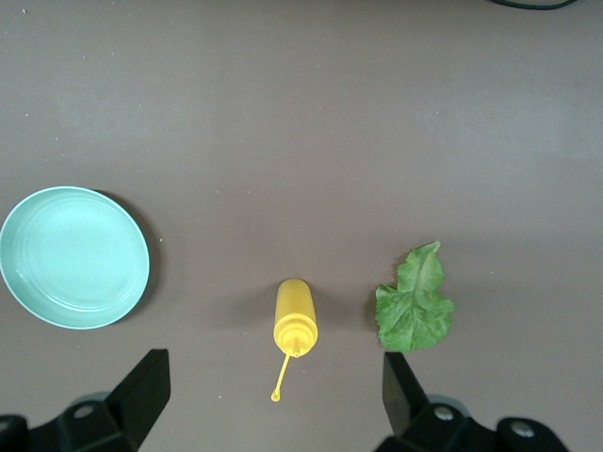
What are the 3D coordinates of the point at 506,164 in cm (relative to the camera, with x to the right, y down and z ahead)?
(28.5, -8.9, 50.9)

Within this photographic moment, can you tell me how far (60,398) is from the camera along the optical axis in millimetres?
546

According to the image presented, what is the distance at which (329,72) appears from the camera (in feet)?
1.57

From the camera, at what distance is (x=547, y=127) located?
502 millimetres

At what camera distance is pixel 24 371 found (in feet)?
1.76

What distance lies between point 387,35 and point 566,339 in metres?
0.53

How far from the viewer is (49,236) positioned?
498 millimetres

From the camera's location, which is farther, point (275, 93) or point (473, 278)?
point (473, 278)

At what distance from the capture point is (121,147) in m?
0.49

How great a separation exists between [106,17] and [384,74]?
1.195ft

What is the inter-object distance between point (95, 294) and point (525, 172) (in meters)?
0.63

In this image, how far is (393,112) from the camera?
49.1 cm

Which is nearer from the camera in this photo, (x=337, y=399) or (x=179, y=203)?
(x=179, y=203)

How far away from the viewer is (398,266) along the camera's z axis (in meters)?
0.53

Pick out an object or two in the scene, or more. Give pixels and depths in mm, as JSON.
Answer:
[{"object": "lettuce", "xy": [414, 301], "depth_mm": 526}]

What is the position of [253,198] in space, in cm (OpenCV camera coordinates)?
(-6.9, -4.0, 50.4)

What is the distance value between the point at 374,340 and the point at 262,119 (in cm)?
36.0

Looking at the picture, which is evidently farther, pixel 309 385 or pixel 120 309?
pixel 309 385
